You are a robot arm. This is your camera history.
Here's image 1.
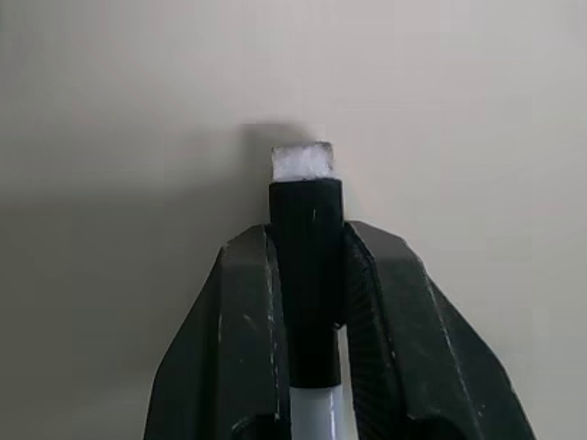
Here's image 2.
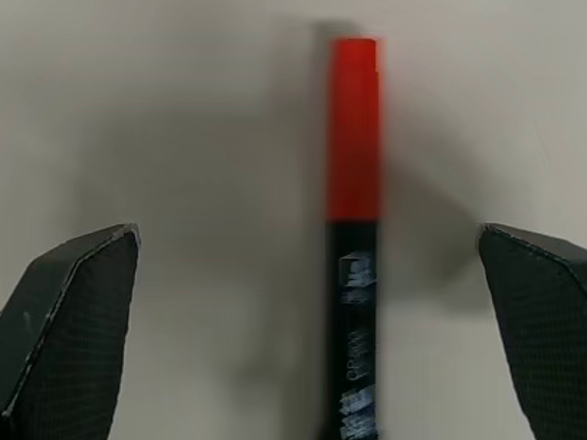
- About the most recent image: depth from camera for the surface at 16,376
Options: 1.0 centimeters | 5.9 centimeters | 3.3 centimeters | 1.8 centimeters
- 5.9 centimeters
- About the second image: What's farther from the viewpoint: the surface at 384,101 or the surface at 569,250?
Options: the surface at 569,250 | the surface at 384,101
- the surface at 384,101
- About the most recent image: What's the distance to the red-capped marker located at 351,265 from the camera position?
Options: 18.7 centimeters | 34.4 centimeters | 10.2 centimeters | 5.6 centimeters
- 10.2 centimeters
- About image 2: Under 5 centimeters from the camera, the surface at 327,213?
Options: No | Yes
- No
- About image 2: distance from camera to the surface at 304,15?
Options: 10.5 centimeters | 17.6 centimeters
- 10.5 centimeters
